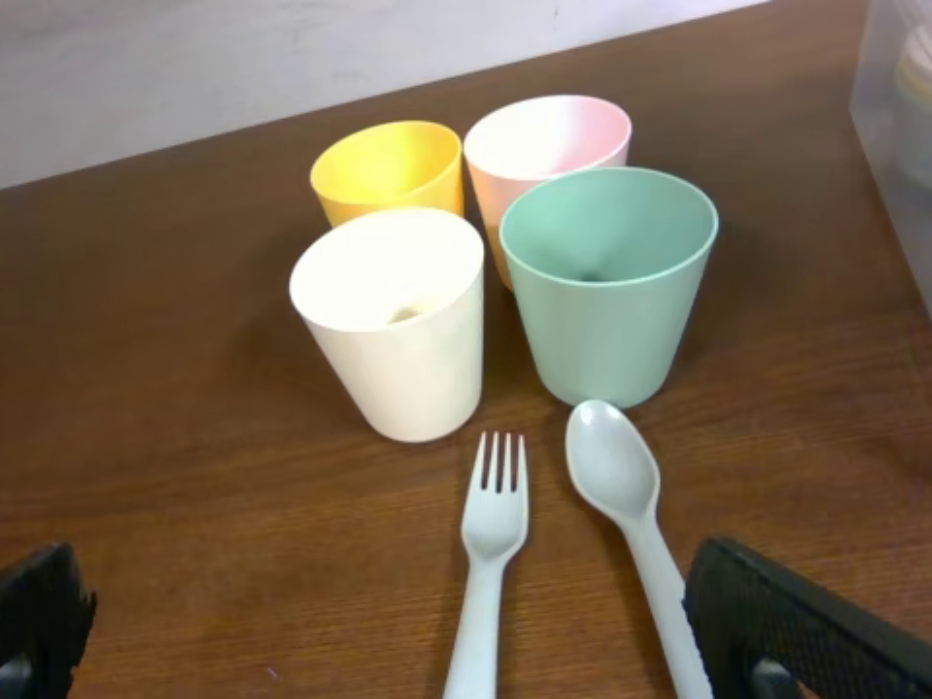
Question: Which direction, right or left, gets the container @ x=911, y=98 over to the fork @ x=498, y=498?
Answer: Left.

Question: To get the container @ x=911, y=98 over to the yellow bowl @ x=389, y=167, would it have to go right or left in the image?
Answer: Left.

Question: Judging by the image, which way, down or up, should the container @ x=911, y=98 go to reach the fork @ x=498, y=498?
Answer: Down.

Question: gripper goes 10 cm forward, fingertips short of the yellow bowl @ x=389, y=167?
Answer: Yes.

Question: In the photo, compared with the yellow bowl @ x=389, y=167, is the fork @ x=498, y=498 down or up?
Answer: Down.

